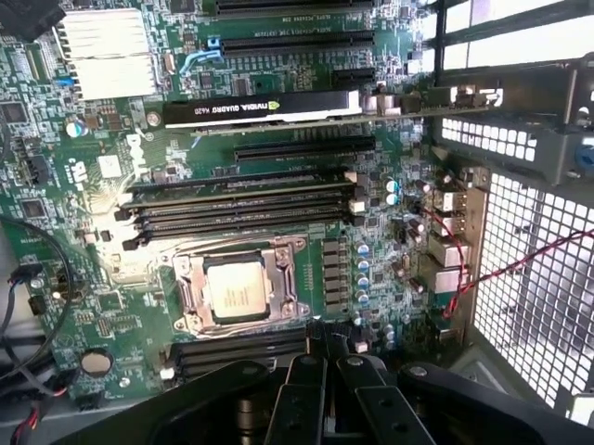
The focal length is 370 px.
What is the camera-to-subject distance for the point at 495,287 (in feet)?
0.754

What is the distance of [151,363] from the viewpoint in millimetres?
284

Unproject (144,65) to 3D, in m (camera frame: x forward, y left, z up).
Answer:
(0.203, 0.085, 0.091)

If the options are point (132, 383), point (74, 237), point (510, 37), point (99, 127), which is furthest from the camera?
point (132, 383)

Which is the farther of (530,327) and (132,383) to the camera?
(132,383)

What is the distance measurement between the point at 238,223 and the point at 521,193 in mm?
170

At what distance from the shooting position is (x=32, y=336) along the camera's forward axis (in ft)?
0.920

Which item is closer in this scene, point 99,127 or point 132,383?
point 99,127

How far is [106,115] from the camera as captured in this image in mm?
218

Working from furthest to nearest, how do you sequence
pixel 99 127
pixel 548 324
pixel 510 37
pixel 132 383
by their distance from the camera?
pixel 132 383
pixel 99 127
pixel 548 324
pixel 510 37

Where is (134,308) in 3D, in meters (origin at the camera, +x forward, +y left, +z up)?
(0.265, 0.119, -0.060)

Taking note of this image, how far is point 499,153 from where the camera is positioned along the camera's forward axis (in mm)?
179

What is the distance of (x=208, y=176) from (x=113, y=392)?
19.6 centimetres

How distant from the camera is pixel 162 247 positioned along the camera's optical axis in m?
0.251

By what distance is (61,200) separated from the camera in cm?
23.2

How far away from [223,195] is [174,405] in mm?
142

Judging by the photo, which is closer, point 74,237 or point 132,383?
point 74,237

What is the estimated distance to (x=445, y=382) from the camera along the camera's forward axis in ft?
0.308

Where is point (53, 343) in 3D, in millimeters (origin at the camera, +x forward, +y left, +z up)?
(269, 181, -87)

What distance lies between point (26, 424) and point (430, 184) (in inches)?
12.53

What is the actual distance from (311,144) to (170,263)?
0.128 m

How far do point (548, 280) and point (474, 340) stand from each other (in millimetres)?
93

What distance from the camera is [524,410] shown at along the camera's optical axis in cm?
8.0
